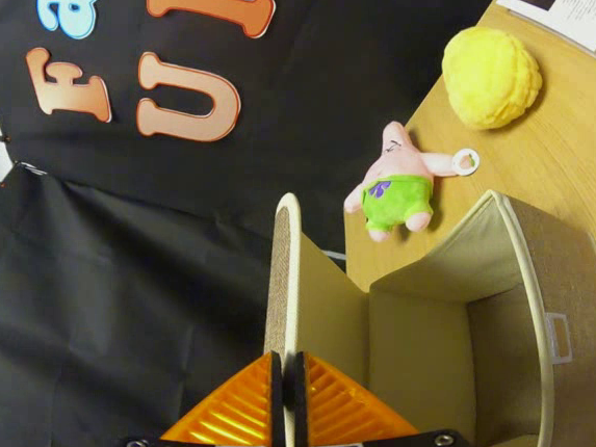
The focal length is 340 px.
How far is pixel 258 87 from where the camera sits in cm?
75.8

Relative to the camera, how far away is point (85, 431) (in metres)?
0.561

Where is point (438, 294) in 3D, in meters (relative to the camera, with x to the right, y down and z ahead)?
(0.158, 0.092, 0.353)

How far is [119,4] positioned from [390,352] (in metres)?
0.932

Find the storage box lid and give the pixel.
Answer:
[285, 272]

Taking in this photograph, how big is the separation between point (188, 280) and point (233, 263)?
155mm

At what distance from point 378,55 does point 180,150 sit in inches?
24.85

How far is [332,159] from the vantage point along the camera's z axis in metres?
0.926

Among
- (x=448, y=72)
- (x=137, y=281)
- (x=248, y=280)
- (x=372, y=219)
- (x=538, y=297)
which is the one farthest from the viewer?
(x=248, y=280)

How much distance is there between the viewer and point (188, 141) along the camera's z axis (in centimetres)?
92.1

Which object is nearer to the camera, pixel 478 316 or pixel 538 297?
pixel 538 297

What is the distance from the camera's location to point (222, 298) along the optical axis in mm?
953

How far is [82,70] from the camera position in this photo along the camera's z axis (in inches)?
28.45

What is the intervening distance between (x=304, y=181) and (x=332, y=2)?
1.928 ft

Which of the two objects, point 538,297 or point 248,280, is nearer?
point 538,297

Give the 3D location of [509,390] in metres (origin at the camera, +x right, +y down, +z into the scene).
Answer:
(0.233, 0.213, 0.278)

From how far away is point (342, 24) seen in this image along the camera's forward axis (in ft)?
1.967

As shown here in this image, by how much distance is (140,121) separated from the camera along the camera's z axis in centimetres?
86.9
